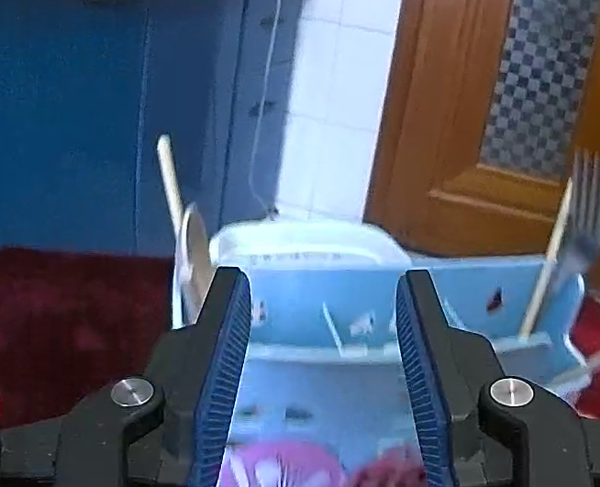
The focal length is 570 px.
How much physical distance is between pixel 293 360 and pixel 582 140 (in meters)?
1.51

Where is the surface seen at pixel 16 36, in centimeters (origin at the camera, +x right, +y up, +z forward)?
(-37.1, 25.0, 62.9)

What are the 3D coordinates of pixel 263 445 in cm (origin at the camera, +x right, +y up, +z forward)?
(-1.4, -7.9, 21.2)

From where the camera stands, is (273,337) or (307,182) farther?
(307,182)

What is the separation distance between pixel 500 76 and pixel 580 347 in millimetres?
1178

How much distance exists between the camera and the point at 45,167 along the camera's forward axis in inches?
30.49

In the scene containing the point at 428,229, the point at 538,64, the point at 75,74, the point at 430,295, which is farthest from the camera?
the point at 428,229

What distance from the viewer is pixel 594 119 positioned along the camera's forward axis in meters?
1.40

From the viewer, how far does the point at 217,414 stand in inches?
3.53

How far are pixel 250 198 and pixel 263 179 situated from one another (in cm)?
9.4

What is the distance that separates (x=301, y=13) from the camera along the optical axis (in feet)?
5.11

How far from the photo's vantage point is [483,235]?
1633 millimetres

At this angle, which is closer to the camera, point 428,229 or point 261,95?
point 261,95

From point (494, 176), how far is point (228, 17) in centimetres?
87.8

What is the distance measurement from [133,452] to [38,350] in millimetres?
327

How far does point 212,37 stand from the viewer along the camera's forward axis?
1115 millimetres

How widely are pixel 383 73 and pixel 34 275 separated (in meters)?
1.32

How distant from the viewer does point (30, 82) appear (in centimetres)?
68.7

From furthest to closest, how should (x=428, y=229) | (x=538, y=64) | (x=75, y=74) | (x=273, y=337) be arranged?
(x=428, y=229), (x=538, y=64), (x=75, y=74), (x=273, y=337)

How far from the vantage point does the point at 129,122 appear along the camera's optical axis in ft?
3.11

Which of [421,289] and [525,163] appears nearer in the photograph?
[421,289]

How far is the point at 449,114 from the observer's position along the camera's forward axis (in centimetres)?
152.1

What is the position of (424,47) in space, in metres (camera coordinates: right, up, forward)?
(0.342, 0.532, 1.462)
